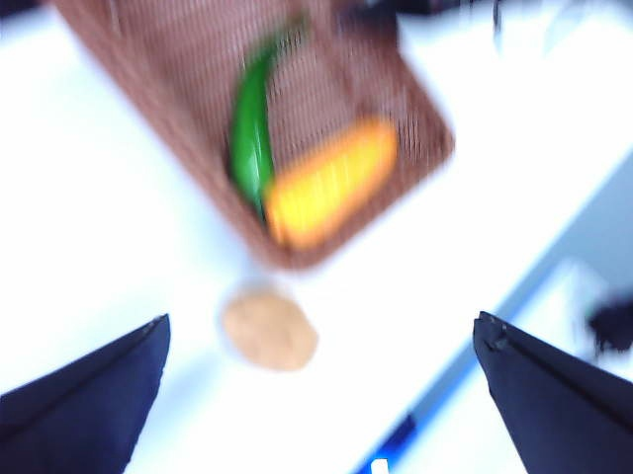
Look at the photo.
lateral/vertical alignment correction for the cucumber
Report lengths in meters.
left 0.057, then up 0.027
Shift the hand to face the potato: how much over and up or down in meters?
left 0.046, then down 0.141
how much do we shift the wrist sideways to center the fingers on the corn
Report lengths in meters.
right 0.007
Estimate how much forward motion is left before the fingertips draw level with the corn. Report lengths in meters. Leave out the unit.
0.241
